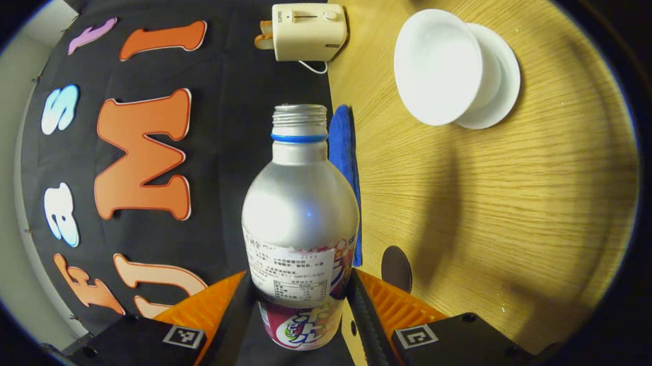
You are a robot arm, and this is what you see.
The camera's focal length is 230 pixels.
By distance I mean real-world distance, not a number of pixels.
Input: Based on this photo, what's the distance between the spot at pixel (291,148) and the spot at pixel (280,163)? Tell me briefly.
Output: approx 1.0 cm
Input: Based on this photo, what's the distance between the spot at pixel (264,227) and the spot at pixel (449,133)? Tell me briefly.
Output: approx 16.4 cm
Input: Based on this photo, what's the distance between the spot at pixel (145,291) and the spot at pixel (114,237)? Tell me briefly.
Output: approx 19.0 cm
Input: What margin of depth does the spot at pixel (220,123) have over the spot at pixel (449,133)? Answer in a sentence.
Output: The spot at pixel (220,123) is farther by 31.1 cm.
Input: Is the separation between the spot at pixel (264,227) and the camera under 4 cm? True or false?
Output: False.
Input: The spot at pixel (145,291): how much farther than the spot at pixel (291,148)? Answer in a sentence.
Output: Depth difference is 30.2 cm.
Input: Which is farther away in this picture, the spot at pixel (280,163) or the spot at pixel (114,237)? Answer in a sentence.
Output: The spot at pixel (114,237) is the more distant one.
